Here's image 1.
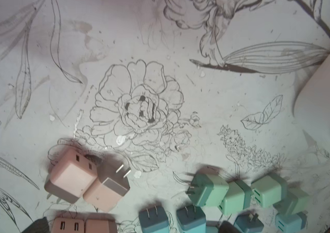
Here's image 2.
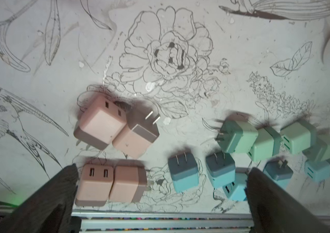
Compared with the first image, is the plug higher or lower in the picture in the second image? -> Higher
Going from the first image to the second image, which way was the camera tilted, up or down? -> Down
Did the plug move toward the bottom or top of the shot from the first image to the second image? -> Top
